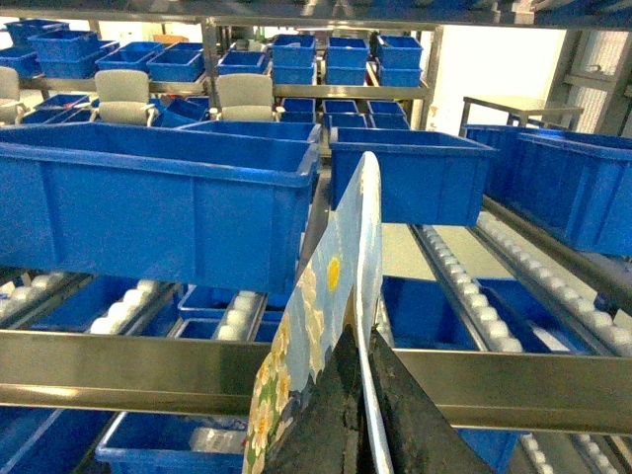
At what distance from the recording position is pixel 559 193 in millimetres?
700

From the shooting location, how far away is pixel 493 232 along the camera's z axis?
842mm

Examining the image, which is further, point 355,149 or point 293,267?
point 355,149

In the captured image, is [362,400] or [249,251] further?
[249,251]

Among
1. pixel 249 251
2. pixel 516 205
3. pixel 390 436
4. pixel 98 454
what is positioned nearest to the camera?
pixel 390 436

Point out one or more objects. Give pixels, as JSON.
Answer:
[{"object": "steel rail", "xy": [129, 370]}]

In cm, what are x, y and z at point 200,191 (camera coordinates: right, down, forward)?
(-14.8, -6.5, 47.5)

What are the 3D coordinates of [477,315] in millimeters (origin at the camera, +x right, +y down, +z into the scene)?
(201, 93, 524)

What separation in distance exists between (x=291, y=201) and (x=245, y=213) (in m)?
0.06

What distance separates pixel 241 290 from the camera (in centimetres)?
53.5

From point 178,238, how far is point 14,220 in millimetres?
217

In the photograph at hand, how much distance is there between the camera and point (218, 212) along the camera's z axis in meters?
0.48

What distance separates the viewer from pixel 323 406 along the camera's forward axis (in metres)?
0.07

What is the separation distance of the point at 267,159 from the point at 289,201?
342 millimetres

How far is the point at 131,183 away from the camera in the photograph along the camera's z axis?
1.568 ft

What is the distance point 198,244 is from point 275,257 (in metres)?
0.10

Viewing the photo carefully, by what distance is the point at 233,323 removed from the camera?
471 mm

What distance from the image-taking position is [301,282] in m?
0.17
